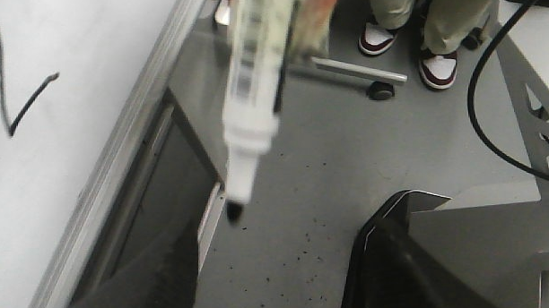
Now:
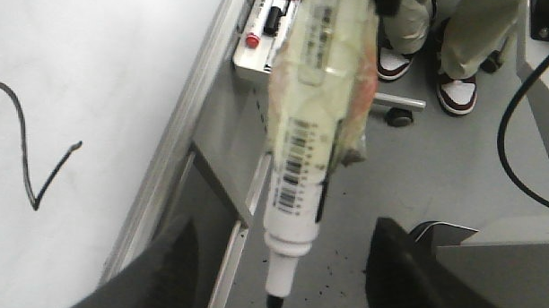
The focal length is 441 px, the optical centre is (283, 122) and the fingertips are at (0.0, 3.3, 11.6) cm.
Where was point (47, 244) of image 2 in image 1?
[22, 171]
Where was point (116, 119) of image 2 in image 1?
[93, 54]
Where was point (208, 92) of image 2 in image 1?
[187, 37]
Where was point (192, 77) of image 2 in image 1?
[171, 20]
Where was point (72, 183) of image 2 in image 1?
[47, 114]
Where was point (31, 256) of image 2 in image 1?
[5, 181]
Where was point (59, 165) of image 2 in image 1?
[35, 94]
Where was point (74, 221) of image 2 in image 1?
[48, 151]
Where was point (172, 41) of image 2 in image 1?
out of view
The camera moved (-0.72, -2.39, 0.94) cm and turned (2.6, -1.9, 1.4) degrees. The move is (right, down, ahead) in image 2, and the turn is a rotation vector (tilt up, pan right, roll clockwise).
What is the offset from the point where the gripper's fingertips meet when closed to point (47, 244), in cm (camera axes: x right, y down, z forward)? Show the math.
Same point in image 1: (22, 171)
Lens distortion: small
Without the rotation = (22, 171) rotated by (-2.6, 1.9, -1.4) degrees = (41, 196)
Disparity in y = 196 - 244 = -48 px
Pixels from centre = 196 - 122 = 74 px
Depth = (focal length · move down - pixels from centre · move ahead) / disparity = (441 · (-2.39) - 74 · 0.94) / (-48) = (-1053.99 - 69.56) / (-48) = -1123.55 / (-48) = 23.4 cm
Right of the camera ≈ -12.4 cm
Down from the camera ≈ 6.4 cm
From the fingertips = (right, down, depth) - fingertips = (-12.4, 6.4, 23.4) - (0.0, 3.3, 11.6) = (-12.4, 3.1, 11.8) cm
Between the fingers? no
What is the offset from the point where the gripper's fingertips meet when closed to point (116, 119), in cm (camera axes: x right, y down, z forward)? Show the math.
Same point in image 1: (93, 54)
Lens distortion: small
Without the rotation = (93, 54) rotated by (-2.6, 1.9, -1.4) degrees = (110, 80)
Disparity in y = 80 - 119 = -39 px
Pixels from centre = 80 - 122 = -42 px
Depth = (focal length · move down - pixels from centre · move ahead) / disparity = (441 · (-2.39) - (-42) · 0.94) / (-39) = (-1053.99 - (-39.48)) / (-39) = -1014.51 / (-39) = 26.0 cm
Right of the camera = (x - centre x) · depth / focal length = (116 - 283) · 26.0 / 441 = -9.8 cm
Down from the camera = (y - centre y) · depth / focal length = (119 - 122) · 26.0 / 441 = -0.2 cm
From the fingertips = (right, down, depth) - fingertips = (-9.8, -0.2, 26.0) - (0.0, 3.3, 11.6) = (-9.8, -3.5, 14.4) cm
Between the fingers? no
